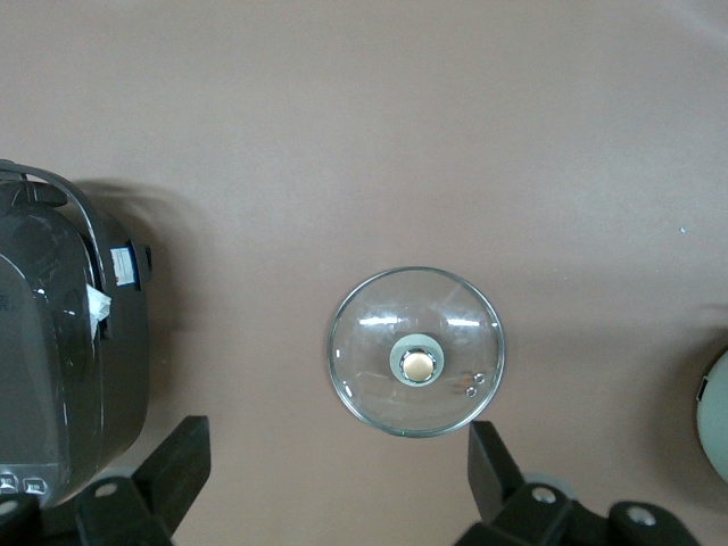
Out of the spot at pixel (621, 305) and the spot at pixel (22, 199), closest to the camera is the spot at pixel (22, 199).
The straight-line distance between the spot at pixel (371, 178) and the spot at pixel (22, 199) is 39 cm.
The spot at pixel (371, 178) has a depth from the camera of 59 cm.
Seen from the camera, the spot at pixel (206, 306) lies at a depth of 62 cm.
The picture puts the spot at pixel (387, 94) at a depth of 58 cm.
